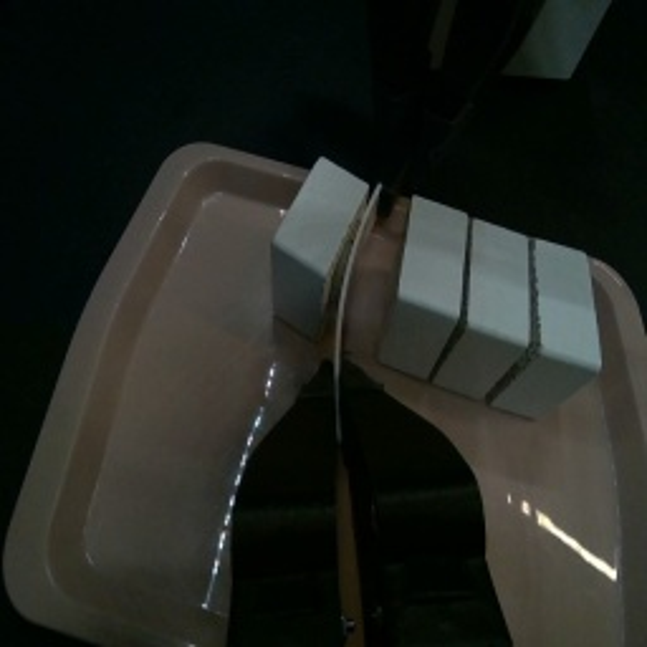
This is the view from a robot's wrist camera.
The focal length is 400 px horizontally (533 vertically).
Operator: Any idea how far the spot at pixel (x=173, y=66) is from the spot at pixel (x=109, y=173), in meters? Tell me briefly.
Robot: About 0.062m, straight-line.
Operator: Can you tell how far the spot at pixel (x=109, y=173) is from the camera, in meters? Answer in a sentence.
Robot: That's 0.187m.
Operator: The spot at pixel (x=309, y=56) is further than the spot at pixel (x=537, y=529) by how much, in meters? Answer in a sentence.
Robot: The spot at pixel (x=309, y=56) is 0.081m farther back.
